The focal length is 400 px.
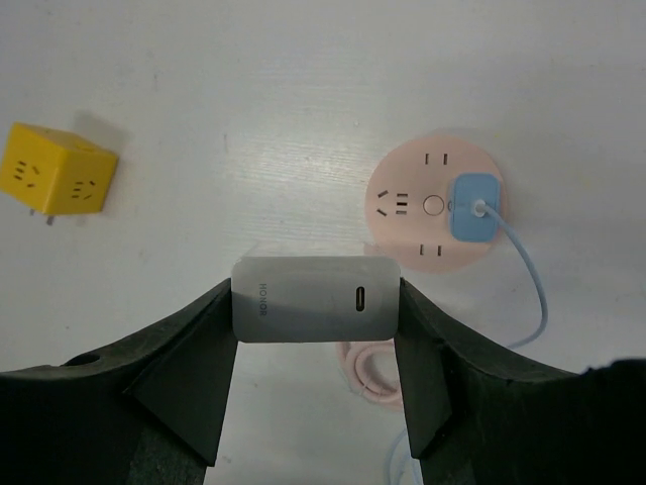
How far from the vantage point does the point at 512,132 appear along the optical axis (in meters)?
0.297

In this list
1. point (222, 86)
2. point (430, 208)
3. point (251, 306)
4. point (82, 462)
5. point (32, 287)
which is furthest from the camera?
point (32, 287)

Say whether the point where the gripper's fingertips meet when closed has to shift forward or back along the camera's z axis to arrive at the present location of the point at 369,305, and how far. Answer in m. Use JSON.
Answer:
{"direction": "back", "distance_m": 0.020}

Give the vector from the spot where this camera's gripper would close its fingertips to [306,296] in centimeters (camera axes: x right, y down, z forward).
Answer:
(-0.3, 0.0, -2.1)

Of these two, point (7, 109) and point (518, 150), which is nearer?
point (518, 150)

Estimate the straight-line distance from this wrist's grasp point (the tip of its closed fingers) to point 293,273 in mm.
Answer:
24

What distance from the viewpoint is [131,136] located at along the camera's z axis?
362 mm

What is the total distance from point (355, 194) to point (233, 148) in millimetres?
114

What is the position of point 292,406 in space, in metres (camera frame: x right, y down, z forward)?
(-0.035, 0.150, 0.356)

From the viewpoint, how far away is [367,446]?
0.345 m

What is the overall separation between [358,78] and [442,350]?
0.277 metres

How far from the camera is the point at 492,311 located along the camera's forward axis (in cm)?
31.3

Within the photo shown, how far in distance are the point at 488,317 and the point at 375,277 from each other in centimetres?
22.1

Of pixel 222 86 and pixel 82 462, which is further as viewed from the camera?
pixel 222 86

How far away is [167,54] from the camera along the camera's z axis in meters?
0.346

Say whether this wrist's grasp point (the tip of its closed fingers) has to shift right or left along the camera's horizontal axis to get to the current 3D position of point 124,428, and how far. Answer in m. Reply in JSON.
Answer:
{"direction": "left", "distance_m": 0.031}

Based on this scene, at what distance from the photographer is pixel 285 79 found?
1.076 ft

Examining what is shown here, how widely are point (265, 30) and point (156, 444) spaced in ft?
1.077

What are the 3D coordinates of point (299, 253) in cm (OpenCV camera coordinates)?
(-2.7, 1.1, 34.1)

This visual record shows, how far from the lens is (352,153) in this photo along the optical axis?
12.71 inches

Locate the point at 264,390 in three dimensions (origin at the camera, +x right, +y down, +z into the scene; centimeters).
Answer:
(-6.0, 13.7, 36.0)

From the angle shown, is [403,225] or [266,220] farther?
[266,220]

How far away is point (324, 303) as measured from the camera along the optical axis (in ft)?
0.421

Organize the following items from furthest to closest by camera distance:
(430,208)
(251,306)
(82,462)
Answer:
(430,208) → (251,306) → (82,462)

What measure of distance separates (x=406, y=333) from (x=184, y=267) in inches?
11.33

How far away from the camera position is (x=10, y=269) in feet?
1.326

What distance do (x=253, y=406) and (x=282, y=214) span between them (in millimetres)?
179
